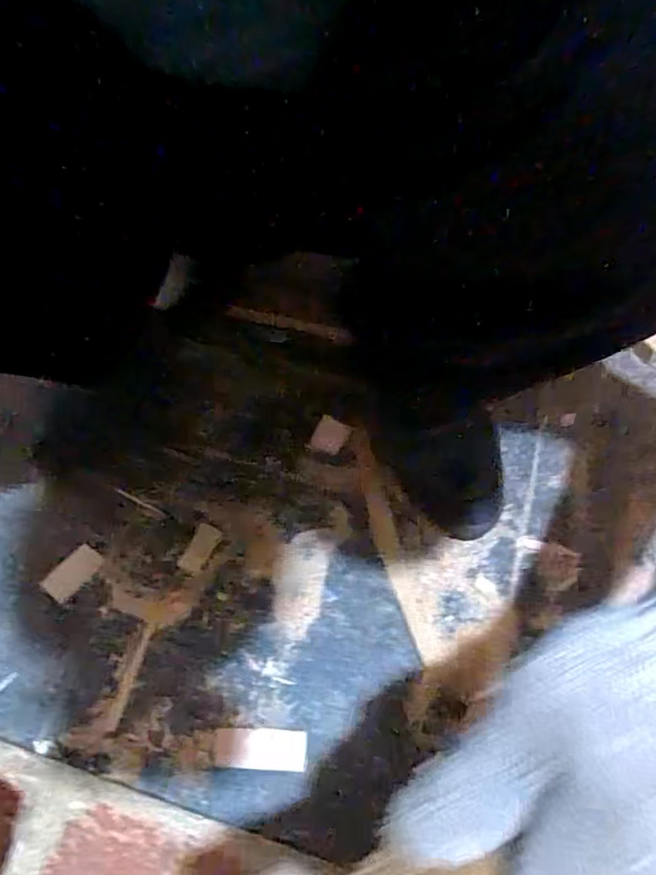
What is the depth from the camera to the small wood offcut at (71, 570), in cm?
47.4
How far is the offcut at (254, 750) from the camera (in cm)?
40.6
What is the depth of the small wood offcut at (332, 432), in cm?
53.0
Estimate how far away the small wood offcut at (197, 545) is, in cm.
48.3
